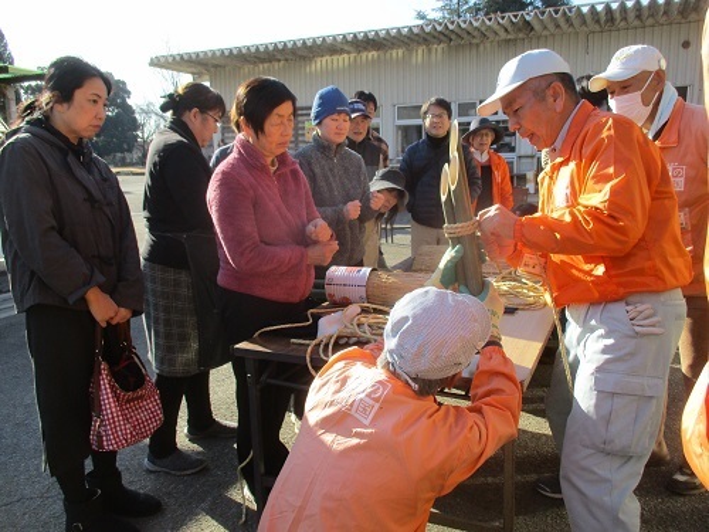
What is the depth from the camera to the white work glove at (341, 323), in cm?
222.7
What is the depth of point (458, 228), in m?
1.871
